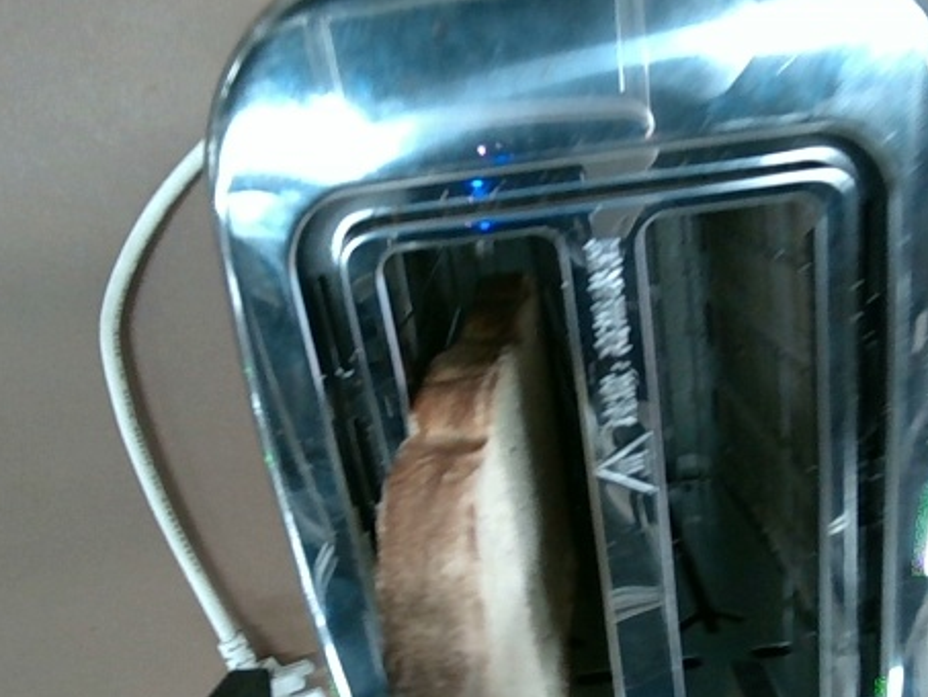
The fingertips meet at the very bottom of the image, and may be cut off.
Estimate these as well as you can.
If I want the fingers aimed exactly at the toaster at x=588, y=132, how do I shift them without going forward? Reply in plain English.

I'd say 1.7 cm right and 11.0 cm up.

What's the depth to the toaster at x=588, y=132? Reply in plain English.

The depth is 14.6 cm.

